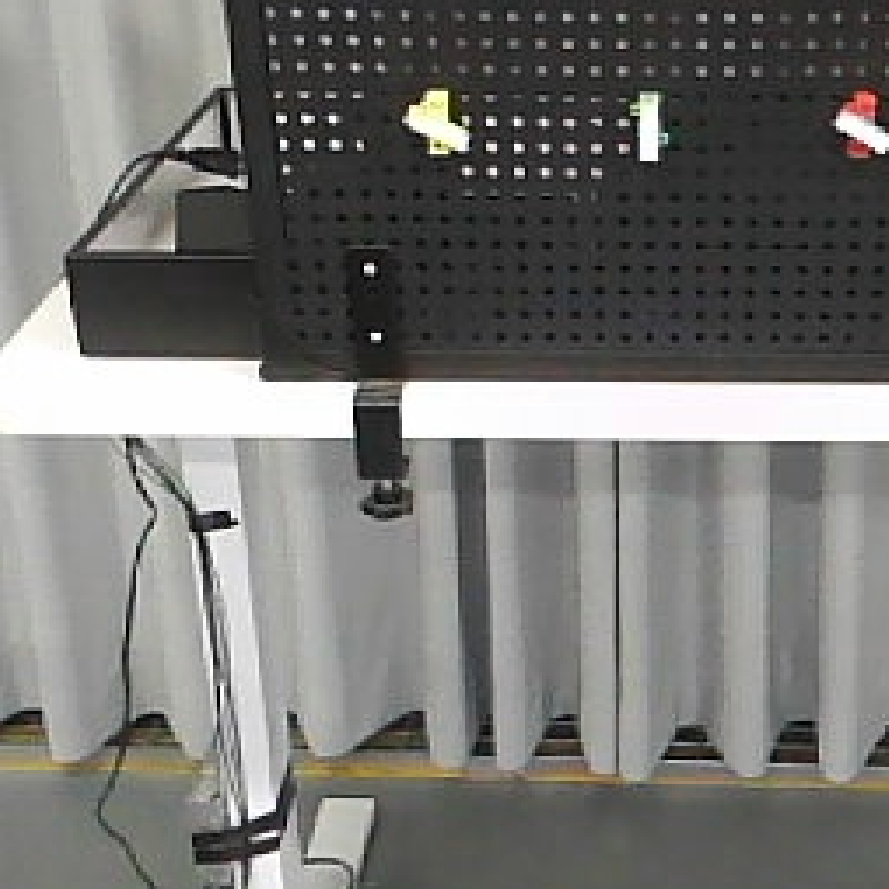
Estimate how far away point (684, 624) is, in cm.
202.8
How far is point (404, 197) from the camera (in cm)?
104.5
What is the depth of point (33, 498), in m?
1.96
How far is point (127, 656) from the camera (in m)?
2.08
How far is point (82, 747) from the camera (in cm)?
208.8
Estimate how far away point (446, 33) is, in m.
1.00
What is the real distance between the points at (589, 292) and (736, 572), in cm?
88.0
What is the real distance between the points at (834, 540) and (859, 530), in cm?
4.0
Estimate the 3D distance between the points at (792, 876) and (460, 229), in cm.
110.6
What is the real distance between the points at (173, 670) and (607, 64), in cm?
129.4
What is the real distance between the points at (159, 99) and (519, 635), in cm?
70.0
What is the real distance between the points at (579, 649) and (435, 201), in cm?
107.6
